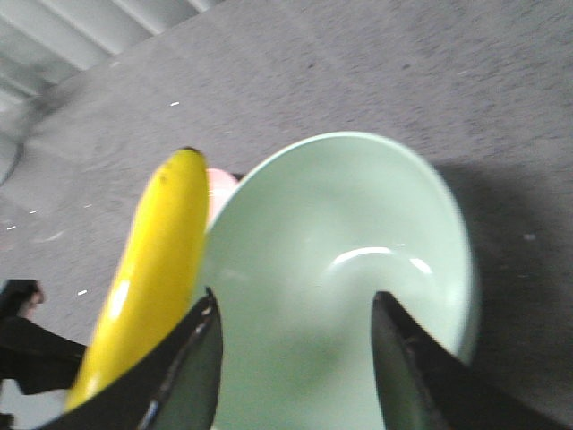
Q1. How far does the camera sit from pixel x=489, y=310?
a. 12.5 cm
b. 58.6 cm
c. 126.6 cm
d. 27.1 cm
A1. d

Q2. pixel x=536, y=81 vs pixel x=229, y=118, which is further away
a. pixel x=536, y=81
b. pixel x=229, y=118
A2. b

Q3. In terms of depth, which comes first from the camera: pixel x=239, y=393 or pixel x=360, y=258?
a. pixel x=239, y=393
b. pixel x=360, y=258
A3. a

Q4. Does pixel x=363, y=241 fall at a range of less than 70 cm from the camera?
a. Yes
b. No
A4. a

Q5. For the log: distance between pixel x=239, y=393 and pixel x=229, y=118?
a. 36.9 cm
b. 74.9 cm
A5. a

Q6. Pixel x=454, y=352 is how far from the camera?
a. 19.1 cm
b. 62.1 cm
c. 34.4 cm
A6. a

